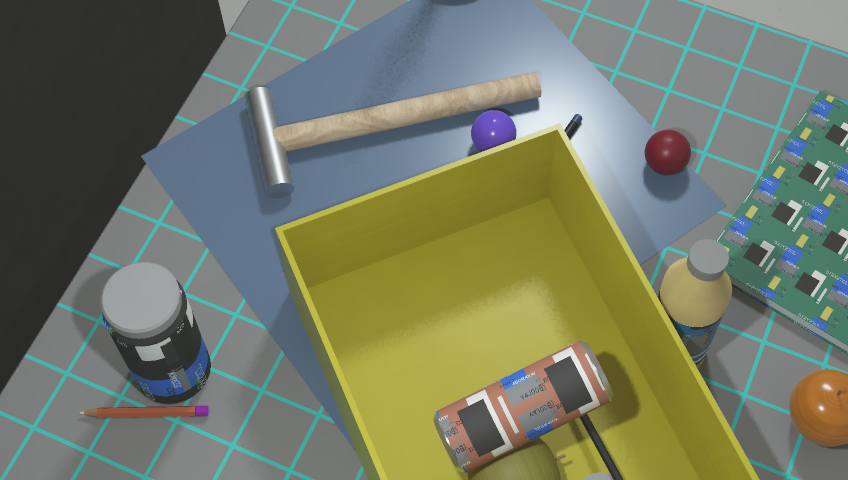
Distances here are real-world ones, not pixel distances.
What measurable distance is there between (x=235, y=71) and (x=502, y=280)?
348 millimetres

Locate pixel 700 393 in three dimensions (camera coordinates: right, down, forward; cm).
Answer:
(21.5, 11.9, 104.3)

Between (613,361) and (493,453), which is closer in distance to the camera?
(493,453)

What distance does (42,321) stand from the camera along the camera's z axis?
163.3cm

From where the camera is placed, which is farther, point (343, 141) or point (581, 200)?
point (343, 141)

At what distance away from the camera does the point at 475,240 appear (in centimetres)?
123.2

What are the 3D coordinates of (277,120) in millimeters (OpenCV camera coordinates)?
(-139, -114, 1278)

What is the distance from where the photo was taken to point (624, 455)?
3.719 feet

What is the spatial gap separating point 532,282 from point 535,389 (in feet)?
0.67

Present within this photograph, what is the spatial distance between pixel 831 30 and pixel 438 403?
4.097 ft

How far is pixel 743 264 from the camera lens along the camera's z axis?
3.949 ft

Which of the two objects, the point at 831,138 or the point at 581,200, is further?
the point at 831,138

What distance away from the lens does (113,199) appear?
5.560 ft

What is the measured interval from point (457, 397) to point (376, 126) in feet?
0.91

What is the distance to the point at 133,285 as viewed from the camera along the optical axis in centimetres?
105.0

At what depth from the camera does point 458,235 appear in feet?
4.05

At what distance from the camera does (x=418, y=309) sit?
120.0cm
